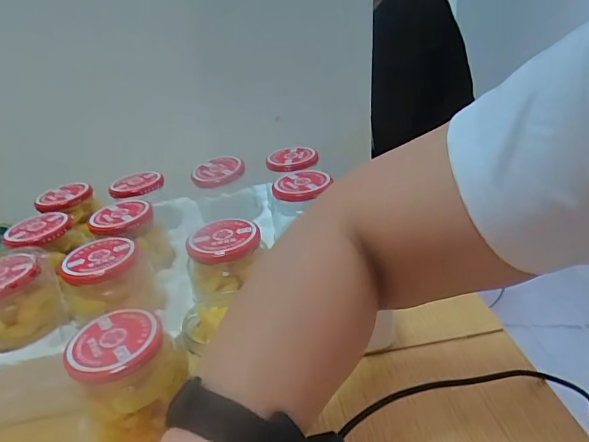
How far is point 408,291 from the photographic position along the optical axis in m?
0.28

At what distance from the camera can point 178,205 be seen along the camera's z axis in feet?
2.13

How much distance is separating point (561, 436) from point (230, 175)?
433 millimetres

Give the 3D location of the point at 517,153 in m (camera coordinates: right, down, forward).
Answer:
(0.112, -0.034, 0.221)

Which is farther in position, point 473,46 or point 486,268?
point 473,46

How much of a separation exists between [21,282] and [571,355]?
1.730 ft

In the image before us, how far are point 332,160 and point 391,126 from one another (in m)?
0.13

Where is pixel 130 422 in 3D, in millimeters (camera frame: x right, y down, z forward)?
(-121, 149, 326)

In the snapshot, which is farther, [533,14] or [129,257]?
[533,14]

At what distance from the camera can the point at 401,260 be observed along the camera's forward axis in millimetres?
272

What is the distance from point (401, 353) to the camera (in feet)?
1.46

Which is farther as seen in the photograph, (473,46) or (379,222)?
(473,46)

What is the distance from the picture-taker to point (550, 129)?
21.3 cm

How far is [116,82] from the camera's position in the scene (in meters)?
0.58

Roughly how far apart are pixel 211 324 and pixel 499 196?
0.741 ft

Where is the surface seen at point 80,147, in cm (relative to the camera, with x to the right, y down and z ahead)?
(-37.9, -12.9, 78.0)

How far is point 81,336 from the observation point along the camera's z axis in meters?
0.34

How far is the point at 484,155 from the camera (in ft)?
0.76

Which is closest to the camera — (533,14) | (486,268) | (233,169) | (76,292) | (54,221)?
(486,268)

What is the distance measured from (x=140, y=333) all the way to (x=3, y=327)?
0.16m

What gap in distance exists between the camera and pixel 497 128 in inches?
9.03

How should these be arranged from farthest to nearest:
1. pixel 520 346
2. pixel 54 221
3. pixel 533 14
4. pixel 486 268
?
pixel 533 14, pixel 54 221, pixel 520 346, pixel 486 268

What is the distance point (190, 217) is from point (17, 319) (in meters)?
0.28
